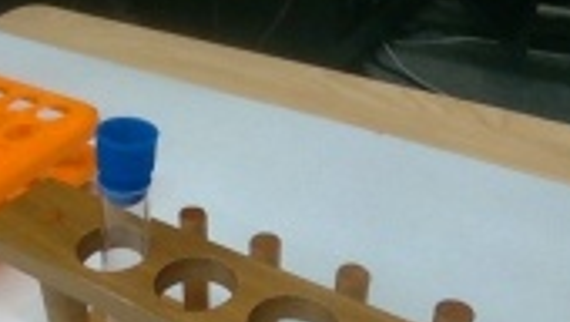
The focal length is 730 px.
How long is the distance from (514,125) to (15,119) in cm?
29.9

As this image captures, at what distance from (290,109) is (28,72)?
0.186 meters

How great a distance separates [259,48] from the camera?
167.6 cm

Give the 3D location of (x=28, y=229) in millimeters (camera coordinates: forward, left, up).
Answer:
(213, 78, -21)

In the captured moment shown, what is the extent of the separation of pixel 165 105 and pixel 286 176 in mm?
109

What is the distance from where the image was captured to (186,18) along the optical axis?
1.691 m

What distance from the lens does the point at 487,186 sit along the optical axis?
1.272 feet

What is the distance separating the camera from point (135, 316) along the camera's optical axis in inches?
7.39

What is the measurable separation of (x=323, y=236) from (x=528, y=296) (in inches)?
3.53

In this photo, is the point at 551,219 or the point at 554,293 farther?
the point at 551,219

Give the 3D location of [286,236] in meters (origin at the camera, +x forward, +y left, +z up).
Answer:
(0.350, 0.000, -0.036)

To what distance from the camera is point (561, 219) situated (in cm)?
36.5

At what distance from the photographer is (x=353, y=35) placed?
1.864 m

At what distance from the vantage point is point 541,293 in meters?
0.321

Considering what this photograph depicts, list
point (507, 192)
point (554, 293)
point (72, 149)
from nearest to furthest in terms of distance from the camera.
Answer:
point (554, 293), point (72, 149), point (507, 192)

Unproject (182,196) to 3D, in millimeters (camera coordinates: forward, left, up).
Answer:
(378, 54, -18)

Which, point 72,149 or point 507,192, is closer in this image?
point 72,149

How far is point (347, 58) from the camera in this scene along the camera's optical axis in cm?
183.3

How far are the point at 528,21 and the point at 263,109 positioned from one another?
133.7 cm

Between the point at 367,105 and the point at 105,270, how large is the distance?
12.91 inches

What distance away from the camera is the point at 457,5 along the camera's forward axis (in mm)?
2180

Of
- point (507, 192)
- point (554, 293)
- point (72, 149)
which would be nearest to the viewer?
point (554, 293)
